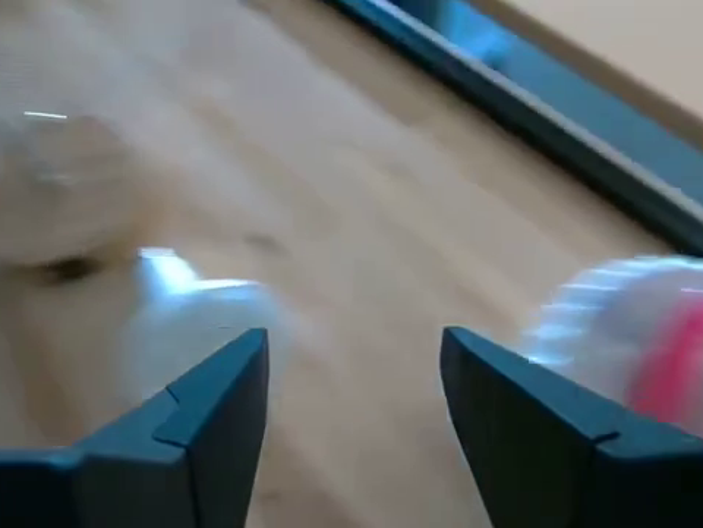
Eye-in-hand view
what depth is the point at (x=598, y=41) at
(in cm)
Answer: 45.2 centimeters.
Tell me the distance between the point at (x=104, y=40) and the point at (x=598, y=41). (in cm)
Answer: 47.4 centimeters.
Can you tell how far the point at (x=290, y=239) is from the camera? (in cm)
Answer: 34.9 centimeters.
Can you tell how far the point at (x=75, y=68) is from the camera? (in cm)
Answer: 44.2 centimeters.
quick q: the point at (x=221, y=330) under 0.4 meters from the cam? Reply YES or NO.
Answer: YES.
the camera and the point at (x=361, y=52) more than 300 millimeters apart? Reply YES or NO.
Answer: YES.
